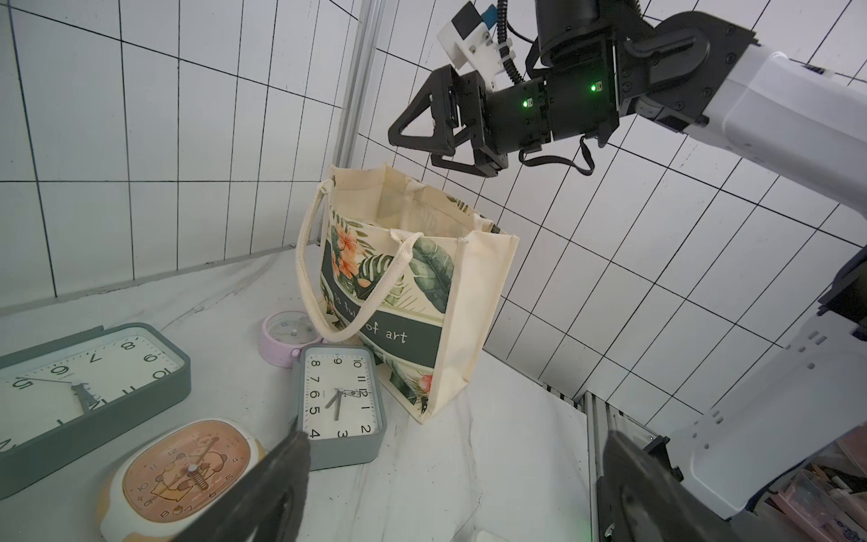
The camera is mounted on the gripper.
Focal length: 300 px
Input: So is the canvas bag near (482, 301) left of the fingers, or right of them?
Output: To grasp the canvas bag near (482, 301), the jaws have to slide right.
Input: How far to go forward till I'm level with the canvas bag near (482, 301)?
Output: Only counting the approach direction, the canvas bag near (482, 301) is forward of the fingertip plane by 29.6 cm.
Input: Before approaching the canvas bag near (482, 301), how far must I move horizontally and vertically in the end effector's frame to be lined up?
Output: To line the gripper up with the canvas bag near (482, 301) in its own frame, it should move 4.8 cm to the right and 13.5 cm down.
